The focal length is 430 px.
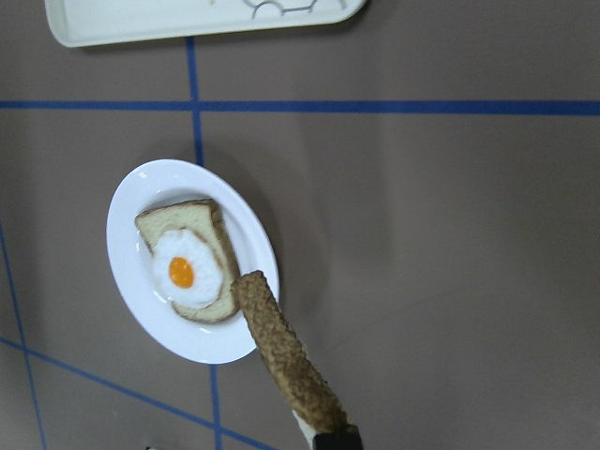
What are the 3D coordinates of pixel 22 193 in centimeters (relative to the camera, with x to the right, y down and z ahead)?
(-39.7, -4.3, 61.5)

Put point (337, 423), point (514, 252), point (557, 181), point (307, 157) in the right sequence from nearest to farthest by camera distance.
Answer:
point (337, 423) → point (557, 181) → point (514, 252) → point (307, 157)

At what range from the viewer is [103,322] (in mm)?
600

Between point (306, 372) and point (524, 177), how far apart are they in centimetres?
22.9

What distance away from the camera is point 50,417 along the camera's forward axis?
73.5 cm

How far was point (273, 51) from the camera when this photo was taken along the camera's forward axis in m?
0.386

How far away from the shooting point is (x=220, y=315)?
464 millimetres

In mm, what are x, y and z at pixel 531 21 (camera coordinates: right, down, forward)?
(157, -138, 295)

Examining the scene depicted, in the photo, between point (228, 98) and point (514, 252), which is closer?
point (514, 252)

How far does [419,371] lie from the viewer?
0.398 meters

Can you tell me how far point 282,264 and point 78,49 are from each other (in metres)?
0.344

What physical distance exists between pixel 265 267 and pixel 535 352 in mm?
241

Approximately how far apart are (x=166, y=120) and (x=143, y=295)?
205 millimetres

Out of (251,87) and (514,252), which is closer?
(514,252)

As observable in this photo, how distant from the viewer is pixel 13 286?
0.687 meters

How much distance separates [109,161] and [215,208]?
0.176 m

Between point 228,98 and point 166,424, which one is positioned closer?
point 228,98

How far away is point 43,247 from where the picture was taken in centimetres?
62.3

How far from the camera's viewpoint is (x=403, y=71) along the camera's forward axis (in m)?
0.341

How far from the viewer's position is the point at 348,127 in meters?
0.372

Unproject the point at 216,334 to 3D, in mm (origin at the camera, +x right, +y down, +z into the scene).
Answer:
(-92, 120, 471)

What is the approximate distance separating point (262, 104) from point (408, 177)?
15.1 cm

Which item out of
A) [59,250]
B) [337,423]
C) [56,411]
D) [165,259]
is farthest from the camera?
[56,411]
